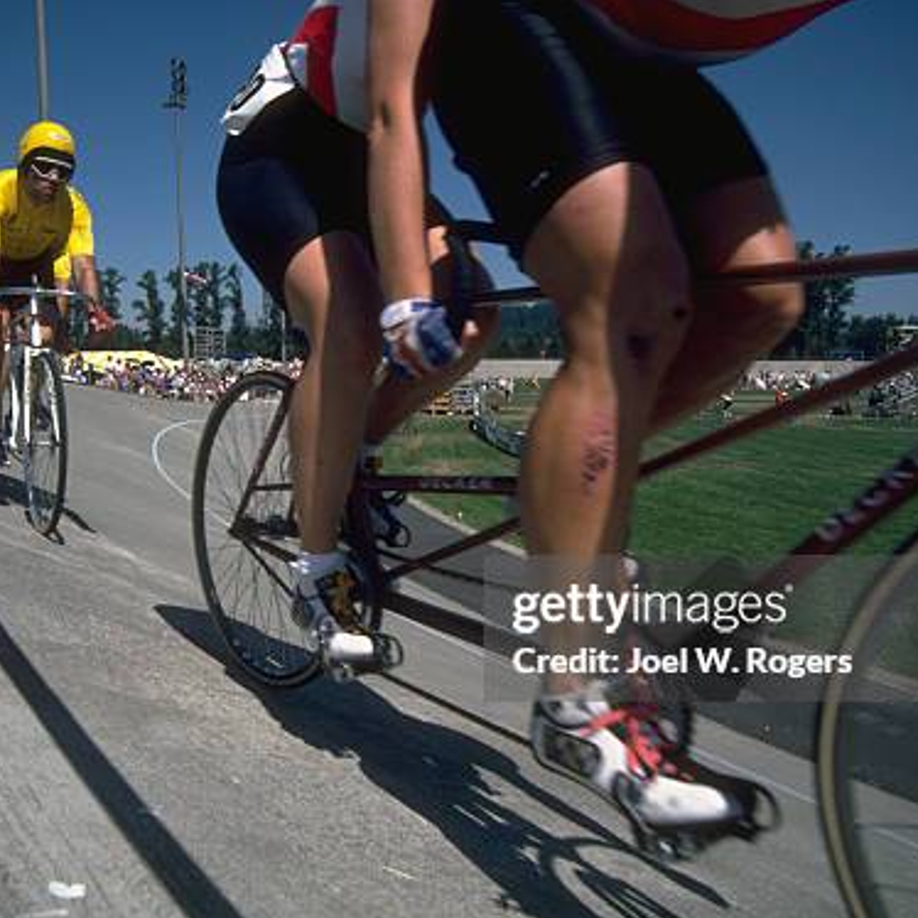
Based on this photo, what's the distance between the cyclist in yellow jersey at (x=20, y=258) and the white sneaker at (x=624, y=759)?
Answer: 3.07 meters.
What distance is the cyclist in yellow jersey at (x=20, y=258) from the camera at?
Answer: 3.71 meters.
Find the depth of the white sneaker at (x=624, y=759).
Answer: 1.27 meters.
